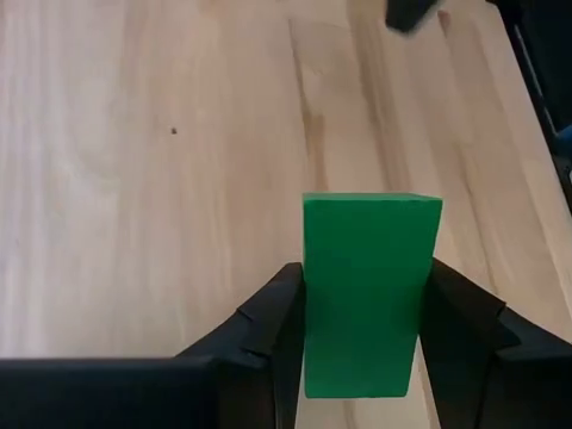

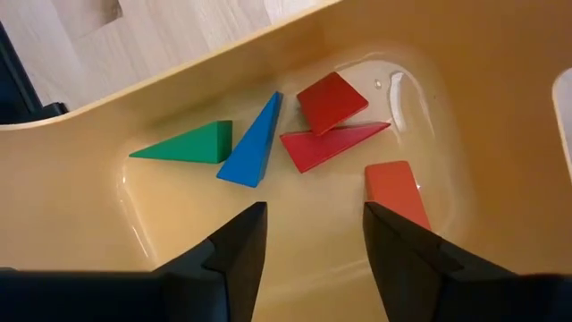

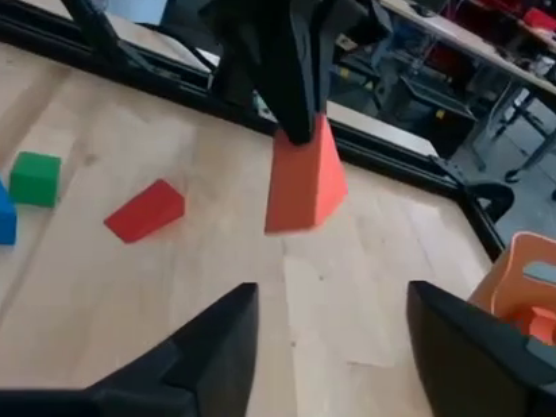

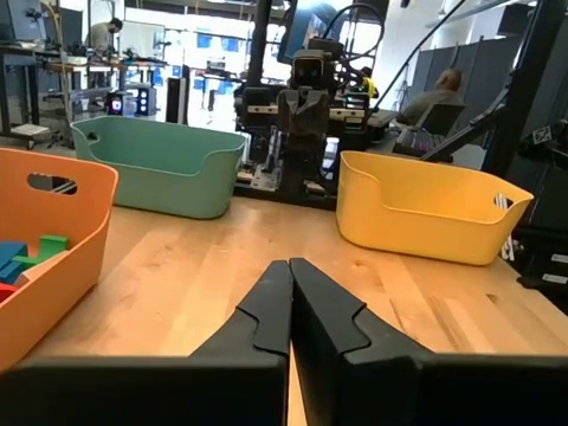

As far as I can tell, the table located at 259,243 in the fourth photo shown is 0.565 metres from the camera.
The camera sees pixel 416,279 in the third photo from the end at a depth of 0.069 metres.
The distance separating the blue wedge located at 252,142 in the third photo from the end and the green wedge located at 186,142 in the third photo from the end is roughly 0.045 metres.
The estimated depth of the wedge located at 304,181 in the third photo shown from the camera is 0.202 metres.
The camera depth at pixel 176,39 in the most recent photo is 4.514 metres.
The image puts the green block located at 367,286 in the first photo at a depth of 0.084 metres.
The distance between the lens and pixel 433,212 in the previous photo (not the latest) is 0.595 metres.
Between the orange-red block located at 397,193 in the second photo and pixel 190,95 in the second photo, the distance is 0.134 metres.
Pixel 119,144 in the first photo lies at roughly 0.176 metres from the camera.
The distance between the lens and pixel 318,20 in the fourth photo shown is 1.234 metres.
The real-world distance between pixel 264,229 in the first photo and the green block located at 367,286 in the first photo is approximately 0.107 metres.
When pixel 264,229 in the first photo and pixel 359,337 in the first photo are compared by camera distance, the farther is pixel 264,229 in the first photo.
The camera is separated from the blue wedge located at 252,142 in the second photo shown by 0.176 metres.
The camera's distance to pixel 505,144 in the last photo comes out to 0.713 metres.
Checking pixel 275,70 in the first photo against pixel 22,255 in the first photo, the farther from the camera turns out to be pixel 275,70 in the first photo.
